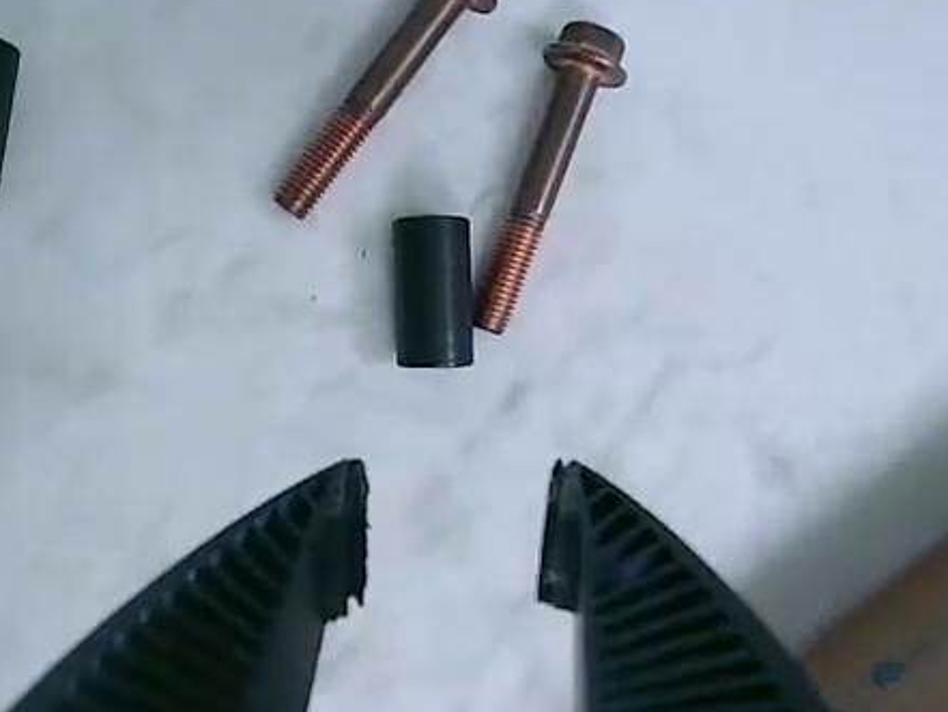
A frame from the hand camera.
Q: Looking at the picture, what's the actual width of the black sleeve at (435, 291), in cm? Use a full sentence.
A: The estimated width of the black sleeve at (435, 291) is 1.9 centimeters.
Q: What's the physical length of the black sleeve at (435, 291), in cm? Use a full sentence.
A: The real-world length of the black sleeve at (435, 291) comes to approximately 3.4 centimeters.
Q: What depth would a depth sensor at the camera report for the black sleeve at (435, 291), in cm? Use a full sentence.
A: The black sleeve at (435, 291) appears at a camera distance of 22.0 centimeters.
